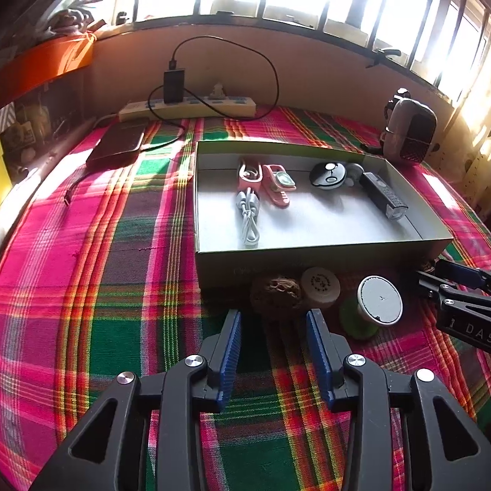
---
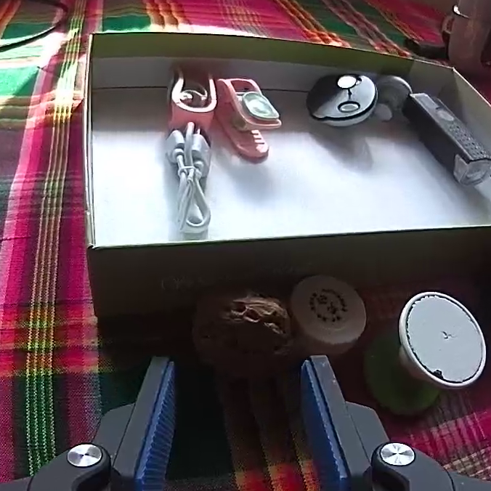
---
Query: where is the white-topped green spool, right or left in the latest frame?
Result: right
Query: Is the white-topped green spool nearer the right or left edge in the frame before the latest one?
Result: right
